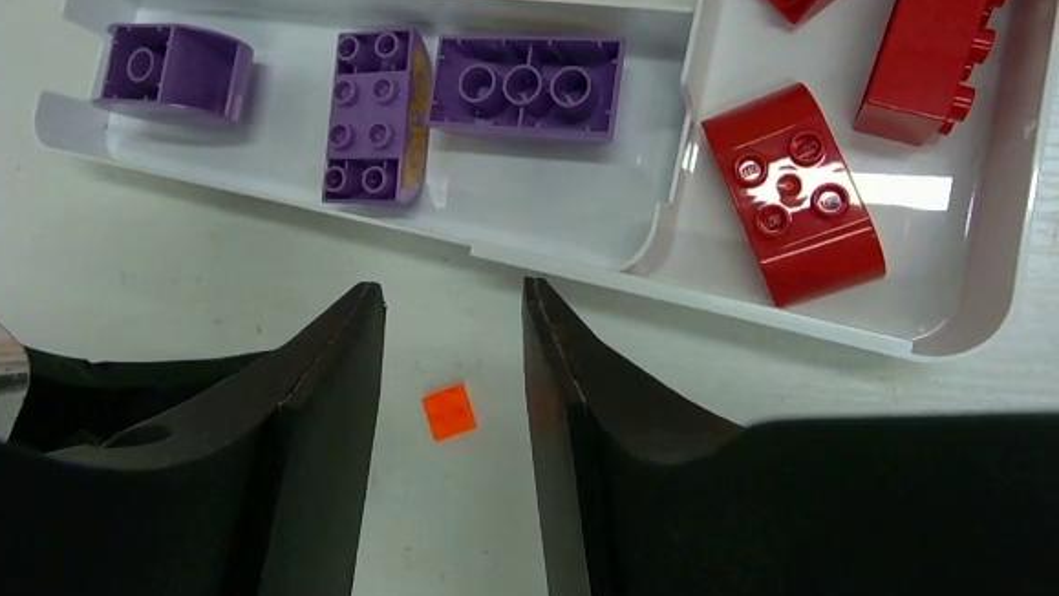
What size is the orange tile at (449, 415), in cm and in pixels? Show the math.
Real span ~ 1.7 cm
Edges: (441, 388), (457, 437)
Span in pixels = sqrt((457 - 441)**2 + (437 - 388)**2) = 52 px
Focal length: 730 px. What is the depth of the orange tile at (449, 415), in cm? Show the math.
Depth = focal length * real span / span in pixels = 730 * 1.7 / 52 = 23.9 cm
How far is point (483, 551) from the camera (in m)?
0.243
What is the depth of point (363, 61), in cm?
26.0
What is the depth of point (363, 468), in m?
0.122
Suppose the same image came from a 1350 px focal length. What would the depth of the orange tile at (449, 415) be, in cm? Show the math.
Depth = focal length * real span / span in pixels = 1350 * 1.7 / 52 = 44.1 cm
